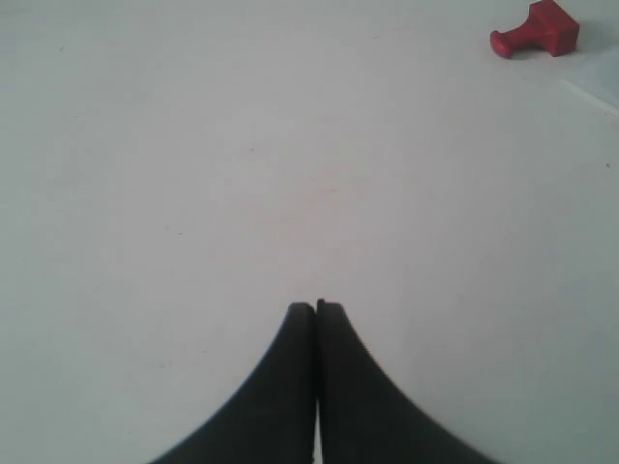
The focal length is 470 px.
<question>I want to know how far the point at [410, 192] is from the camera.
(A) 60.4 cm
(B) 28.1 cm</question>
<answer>(B) 28.1 cm</answer>
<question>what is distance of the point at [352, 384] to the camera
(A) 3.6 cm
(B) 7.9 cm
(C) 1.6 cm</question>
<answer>(B) 7.9 cm</answer>
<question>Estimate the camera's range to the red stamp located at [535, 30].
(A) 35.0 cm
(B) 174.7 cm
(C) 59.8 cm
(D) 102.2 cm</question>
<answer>(A) 35.0 cm</answer>
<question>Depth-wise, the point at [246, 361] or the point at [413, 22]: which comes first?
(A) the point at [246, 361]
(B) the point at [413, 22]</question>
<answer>(A) the point at [246, 361]</answer>
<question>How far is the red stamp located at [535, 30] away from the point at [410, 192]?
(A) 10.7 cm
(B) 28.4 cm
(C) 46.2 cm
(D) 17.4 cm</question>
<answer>(D) 17.4 cm</answer>
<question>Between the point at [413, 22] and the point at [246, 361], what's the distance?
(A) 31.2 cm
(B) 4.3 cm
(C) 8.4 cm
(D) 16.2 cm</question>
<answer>(A) 31.2 cm</answer>
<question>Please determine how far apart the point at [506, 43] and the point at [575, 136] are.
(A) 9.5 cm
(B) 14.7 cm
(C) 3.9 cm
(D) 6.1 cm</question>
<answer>(A) 9.5 cm</answer>
